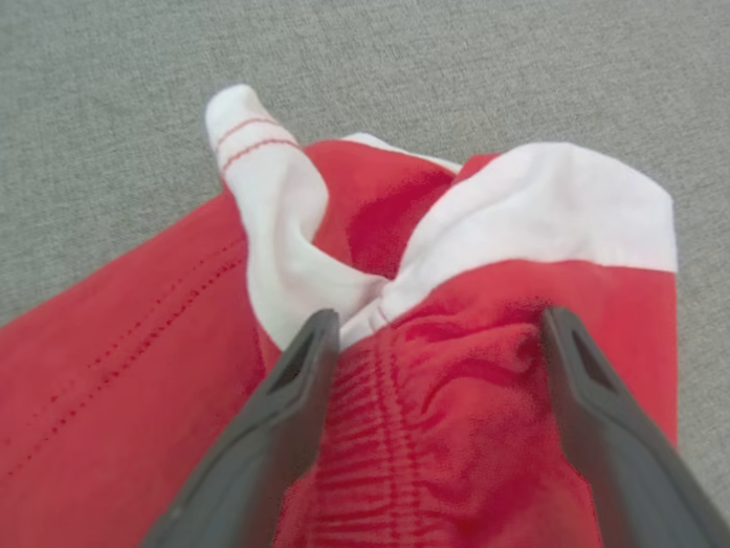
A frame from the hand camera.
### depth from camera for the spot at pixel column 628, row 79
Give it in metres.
Around 0.193 metres.

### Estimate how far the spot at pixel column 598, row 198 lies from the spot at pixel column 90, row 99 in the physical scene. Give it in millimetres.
Around 160 millimetres.

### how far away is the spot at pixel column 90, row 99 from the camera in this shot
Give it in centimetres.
Around 17.5 centimetres.

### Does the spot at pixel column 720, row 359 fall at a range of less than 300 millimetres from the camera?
Yes.

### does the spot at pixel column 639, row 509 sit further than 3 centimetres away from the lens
Yes.

